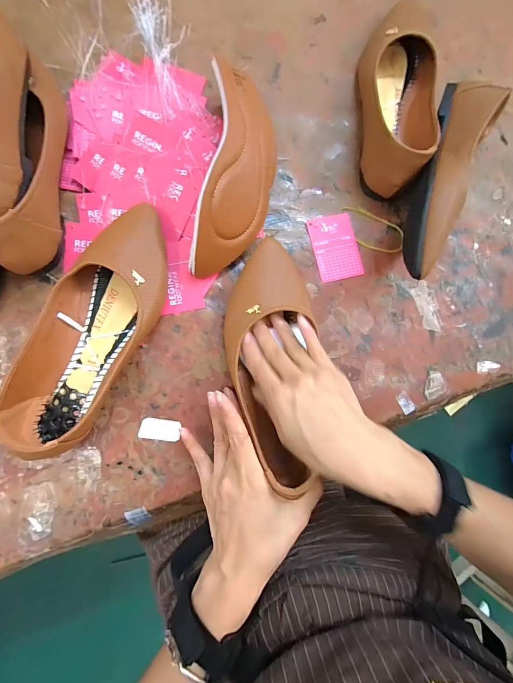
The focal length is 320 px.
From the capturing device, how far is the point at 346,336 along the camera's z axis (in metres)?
0.364

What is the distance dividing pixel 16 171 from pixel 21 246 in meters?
0.058

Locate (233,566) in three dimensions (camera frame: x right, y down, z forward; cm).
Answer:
(-1.9, 18.8, 26.9)

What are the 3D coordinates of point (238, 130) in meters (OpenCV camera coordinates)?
(-0.017, -0.199, 0.304)

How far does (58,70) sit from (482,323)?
0.546 m

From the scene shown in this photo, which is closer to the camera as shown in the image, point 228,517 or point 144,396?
point 228,517

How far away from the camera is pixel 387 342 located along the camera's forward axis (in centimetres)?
37.0

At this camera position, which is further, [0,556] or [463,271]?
[463,271]

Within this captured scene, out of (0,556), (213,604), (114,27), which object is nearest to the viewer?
(213,604)

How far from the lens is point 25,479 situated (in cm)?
30.9

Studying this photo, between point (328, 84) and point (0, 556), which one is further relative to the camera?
point (328, 84)

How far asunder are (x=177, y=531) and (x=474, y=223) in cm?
52.1

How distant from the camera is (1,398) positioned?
0.262 m

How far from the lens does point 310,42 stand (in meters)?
0.395

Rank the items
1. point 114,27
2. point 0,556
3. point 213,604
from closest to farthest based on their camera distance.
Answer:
point 213,604 → point 0,556 → point 114,27

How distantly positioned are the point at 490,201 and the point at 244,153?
1.042 ft

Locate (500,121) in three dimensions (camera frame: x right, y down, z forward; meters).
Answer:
(0.325, -0.293, 0.429)

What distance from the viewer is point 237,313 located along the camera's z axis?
0.324 metres

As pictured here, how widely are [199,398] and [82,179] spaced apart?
257mm

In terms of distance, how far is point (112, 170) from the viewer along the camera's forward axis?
0.331 meters

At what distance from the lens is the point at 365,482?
239 millimetres

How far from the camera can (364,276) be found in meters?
0.376

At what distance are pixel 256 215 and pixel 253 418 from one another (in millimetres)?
209
